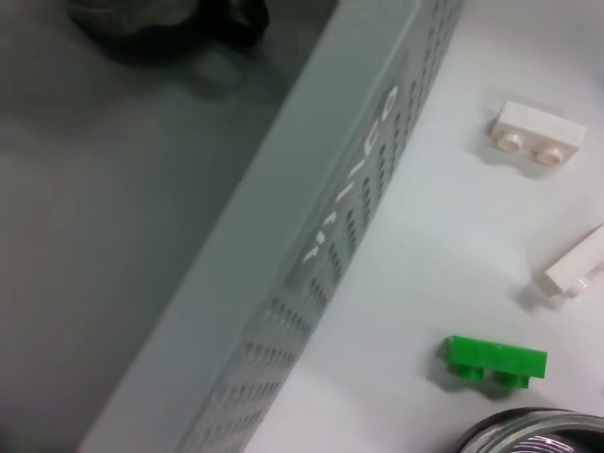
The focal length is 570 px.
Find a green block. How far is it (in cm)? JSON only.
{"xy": [512, 363], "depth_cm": 20.1}
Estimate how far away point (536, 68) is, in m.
0.24
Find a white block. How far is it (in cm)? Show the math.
Pixel: (531, 132)
Opposite edges: (530, 157), (545, 112)
Apparent size = √((545 − 530)² + (157 − 112)²) = 47 px
True size ≈ 1.9 cm
Distance from the camera = focal length × true size / apparent size = 570 × 1.9 / 47 = 23.0 cm
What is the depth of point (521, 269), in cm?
22.4
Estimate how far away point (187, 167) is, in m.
0.25
